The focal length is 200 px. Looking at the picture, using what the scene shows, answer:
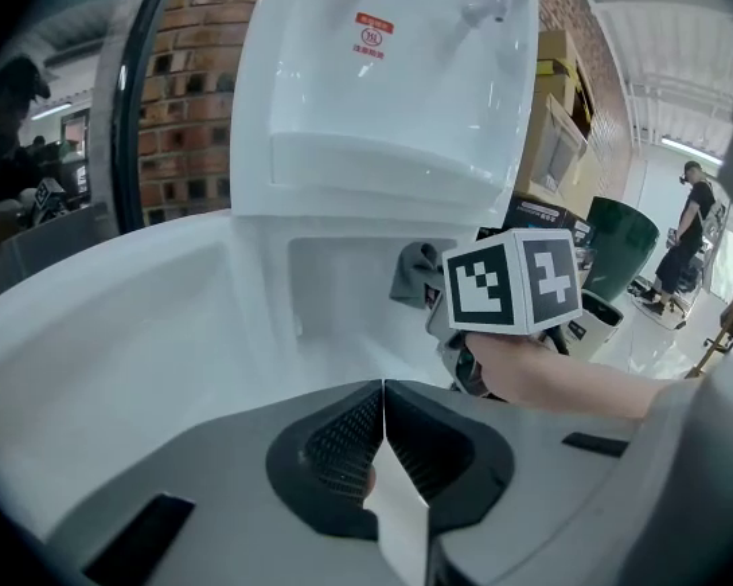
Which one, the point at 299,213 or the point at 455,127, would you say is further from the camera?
the point at 455,127

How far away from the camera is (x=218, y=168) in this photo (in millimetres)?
359

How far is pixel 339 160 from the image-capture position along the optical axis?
0.381ft

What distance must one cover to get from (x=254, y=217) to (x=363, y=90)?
142mm

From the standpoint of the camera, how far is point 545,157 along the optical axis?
0.278 metres

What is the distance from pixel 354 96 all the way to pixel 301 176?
92mm

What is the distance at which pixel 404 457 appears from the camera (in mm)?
92

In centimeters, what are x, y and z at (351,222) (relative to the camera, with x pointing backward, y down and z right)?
(-19.0, -6.9, -1.5)

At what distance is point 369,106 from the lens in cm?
13.4

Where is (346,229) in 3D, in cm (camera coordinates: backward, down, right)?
(-19.3, -6.3, -2.1)

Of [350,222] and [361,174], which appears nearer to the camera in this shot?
[361,174]

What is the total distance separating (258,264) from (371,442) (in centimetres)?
16.1

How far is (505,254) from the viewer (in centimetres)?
11.0

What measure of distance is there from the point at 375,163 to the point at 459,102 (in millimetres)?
154

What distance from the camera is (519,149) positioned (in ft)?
0.552

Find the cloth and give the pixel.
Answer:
[417,269]

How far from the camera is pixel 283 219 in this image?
0.548ft

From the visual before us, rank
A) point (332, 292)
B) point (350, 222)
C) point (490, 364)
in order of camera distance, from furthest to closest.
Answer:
point (332, 292) > point (350, 222) > point (490, 364)
